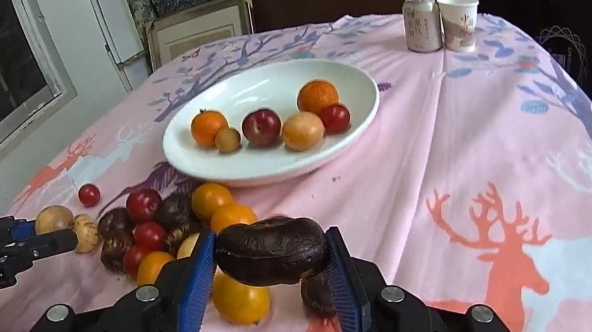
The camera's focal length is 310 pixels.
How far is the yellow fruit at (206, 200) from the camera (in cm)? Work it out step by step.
Actual size ≈ 3.6 cm
Edges: (193, 211), (225, 187)
Size in the image = √((225 - 193)² + (211 - 187)²) = 40 px
Depth = focal length · actual size / size in the image = 310 · 3.6 / 40 = 27.9 cm
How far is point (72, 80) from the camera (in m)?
1.255
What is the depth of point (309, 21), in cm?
126.3
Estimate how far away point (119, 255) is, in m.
0.244
